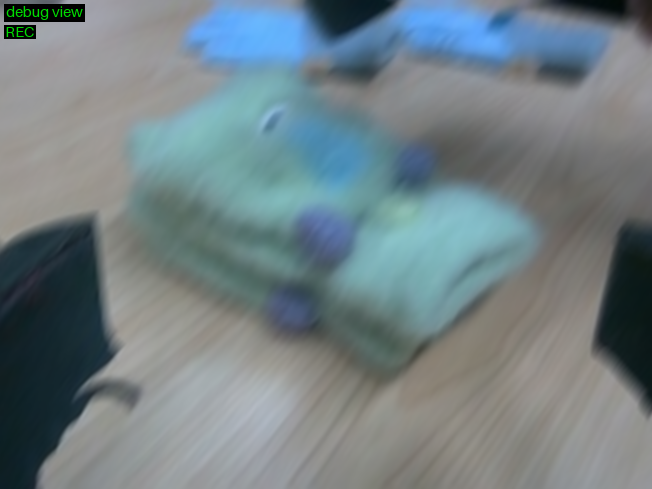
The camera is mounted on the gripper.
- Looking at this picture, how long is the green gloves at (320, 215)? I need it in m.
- It's 0.105 m long.
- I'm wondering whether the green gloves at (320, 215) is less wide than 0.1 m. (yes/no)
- Yes.
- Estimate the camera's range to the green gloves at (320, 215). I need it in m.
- I'd say 0.152 m.
